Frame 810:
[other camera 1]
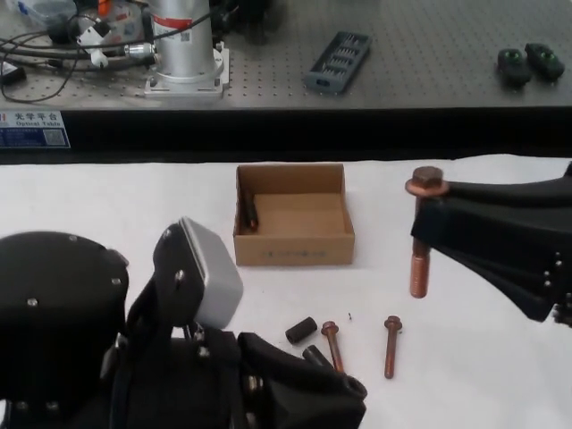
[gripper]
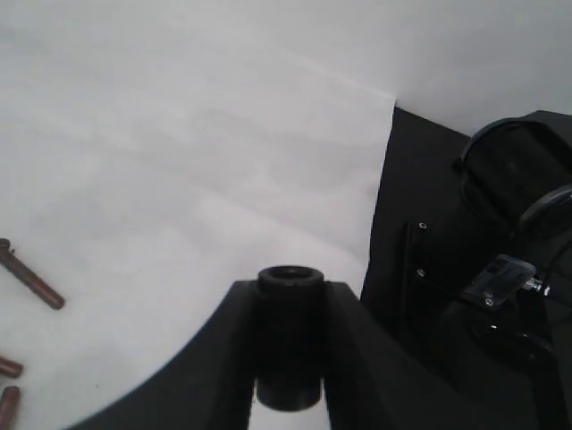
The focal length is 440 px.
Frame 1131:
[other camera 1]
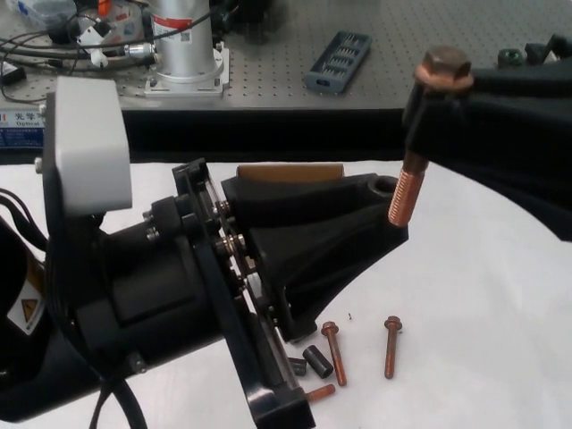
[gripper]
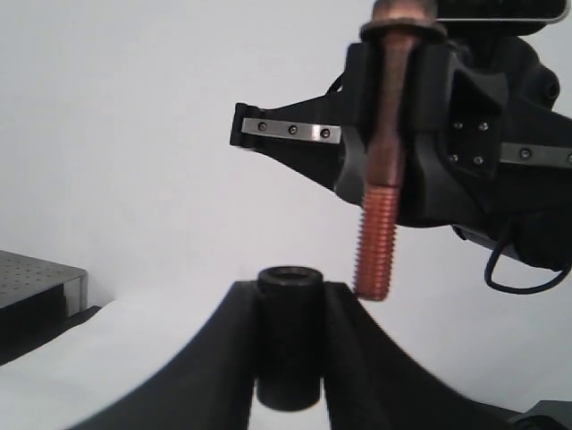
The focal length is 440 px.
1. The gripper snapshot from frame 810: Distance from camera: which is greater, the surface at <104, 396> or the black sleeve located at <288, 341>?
surface at <104, 396>
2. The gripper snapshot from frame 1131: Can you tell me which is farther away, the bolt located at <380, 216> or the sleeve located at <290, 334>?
bolt
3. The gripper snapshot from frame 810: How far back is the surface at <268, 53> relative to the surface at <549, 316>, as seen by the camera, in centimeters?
22.5
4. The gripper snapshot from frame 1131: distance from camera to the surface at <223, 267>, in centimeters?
75.1
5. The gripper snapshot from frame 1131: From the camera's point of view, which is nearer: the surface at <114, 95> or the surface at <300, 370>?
surface at <300, 370>
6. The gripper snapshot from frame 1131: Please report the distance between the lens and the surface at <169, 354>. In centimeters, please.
68.2
